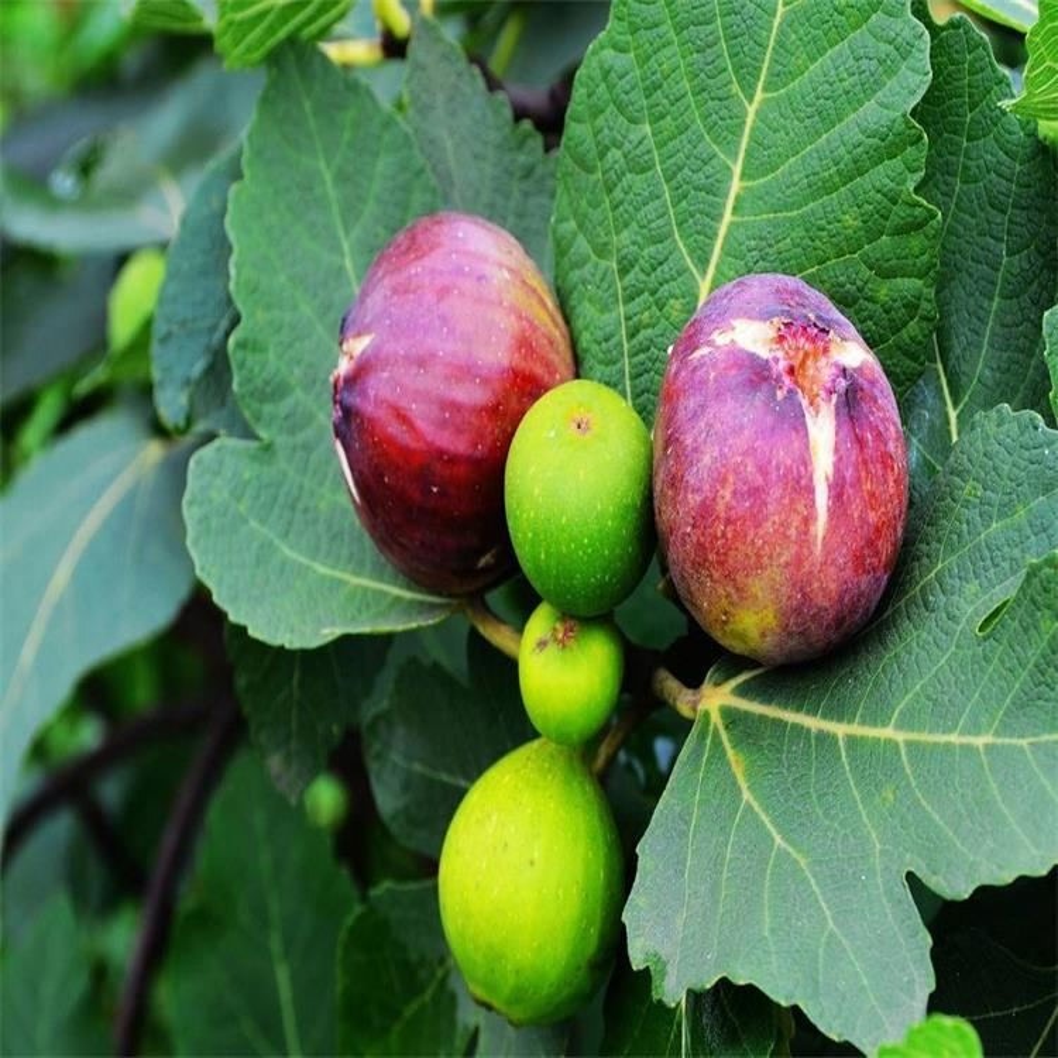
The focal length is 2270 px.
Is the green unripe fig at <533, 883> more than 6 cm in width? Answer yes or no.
no
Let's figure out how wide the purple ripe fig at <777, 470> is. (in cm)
3.8 cm
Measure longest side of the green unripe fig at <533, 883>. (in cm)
4.5 cm
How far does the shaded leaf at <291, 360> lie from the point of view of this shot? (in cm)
43.4 cm
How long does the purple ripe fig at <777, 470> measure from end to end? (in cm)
5.8 cm
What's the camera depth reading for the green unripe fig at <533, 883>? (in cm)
35.5 cm
